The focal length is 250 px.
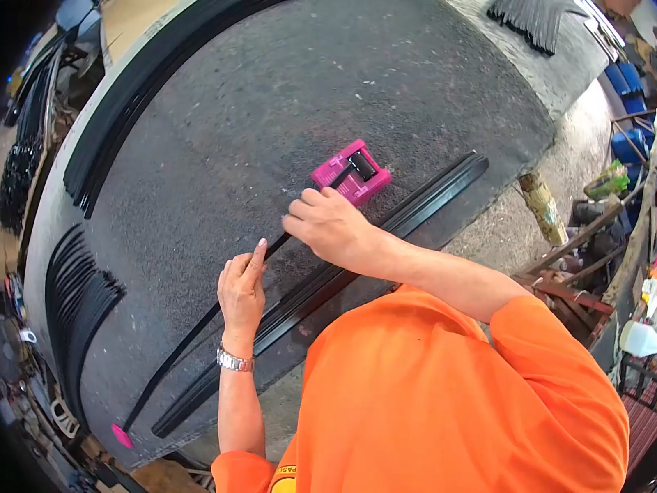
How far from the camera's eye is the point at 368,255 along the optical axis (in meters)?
0.311

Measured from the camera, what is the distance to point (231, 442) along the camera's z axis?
0.285 m

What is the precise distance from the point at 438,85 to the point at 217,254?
23.13 inches

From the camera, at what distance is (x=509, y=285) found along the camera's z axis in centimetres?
26.4

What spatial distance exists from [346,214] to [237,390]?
31.0 cm

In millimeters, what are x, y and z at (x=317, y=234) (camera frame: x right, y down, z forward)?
(-15, -16, 320)

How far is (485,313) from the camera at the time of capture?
27.1 cm

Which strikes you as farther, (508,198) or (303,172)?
(508,198)

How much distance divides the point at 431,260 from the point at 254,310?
26.7 centimetres

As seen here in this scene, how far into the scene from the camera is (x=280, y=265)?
0.475 meters

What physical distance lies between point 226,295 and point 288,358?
0.679 feet

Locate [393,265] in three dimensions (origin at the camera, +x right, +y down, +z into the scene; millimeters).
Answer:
(79, 23, 305)

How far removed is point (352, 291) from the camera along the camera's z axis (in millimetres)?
469

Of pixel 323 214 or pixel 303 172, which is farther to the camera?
pixel 303 172

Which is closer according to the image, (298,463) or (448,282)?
(298,463)

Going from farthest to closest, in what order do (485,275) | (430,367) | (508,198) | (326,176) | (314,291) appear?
(508,198) → (314,291) → (326,176) → (485,275) → (430,367)

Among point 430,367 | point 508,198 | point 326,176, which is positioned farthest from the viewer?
point 508,198

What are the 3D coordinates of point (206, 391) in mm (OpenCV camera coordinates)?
(-315, 353, 503)

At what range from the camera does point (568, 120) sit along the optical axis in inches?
42.27

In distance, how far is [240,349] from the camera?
0.349m

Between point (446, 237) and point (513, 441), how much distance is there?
397 mm

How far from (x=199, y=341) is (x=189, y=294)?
0.107 meters

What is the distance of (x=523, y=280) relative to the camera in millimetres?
1239
